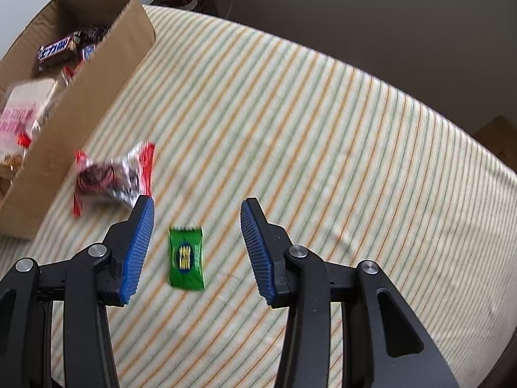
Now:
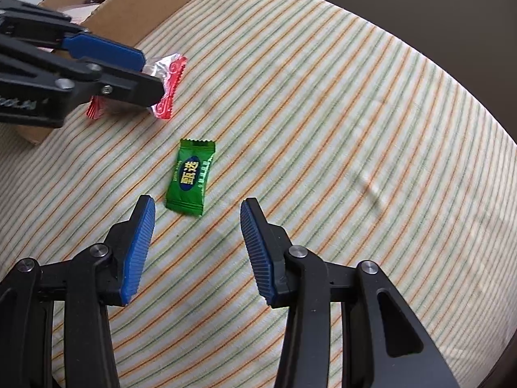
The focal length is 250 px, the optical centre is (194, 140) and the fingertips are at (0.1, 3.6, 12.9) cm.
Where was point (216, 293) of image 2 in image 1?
[231, 341]
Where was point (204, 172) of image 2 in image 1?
[197, 255]
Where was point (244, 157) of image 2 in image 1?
[229, 235]
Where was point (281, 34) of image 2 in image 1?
[242, 96]
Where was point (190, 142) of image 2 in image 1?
[178, 230]
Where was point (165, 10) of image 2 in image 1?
[119, 80]
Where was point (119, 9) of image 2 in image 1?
[75, 100]
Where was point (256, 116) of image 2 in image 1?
[232, 195]
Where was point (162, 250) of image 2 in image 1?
[179, 320]
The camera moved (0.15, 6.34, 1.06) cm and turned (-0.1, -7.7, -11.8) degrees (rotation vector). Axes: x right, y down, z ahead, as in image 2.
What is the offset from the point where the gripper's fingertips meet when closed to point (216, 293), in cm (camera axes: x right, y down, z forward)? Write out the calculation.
Match in image 1: (231, 341)
Lens distortion: too large to triangulate
Depth by eye ≈ 12.4 cm
Right of the camera ≈ 1.3 cm
Down from the camera ≈ 8.8 cm
Offset = (right, down, depth) - fingertips = (1.3, 8.8, 12.4) - (0.1, 3.6, 12.9) = (1.2, 5.2, -0.5) cm
Between the fingers? no
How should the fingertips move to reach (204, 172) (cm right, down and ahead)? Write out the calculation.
Match in image 1: (197, 255)
Lens distortion: too large to triangulate
Depth by eye ≈ 15.4 cm
Right of the camera = (x - centre x) × depth / focal length = (204 - 194) × 15.4 / 250 = 0.6 cm
Down from the camera = (y - centre y) × depth / focal length = (172 - 140) × 15.4 / 250 = 2.0 cm
Offset = (right, down, depth) - fingertips = (0.6, 2.0, 15.4) - (0.1, 3.6, 12.9) = (0.5, -1.6, 2.5) cm
Between the fingers? no
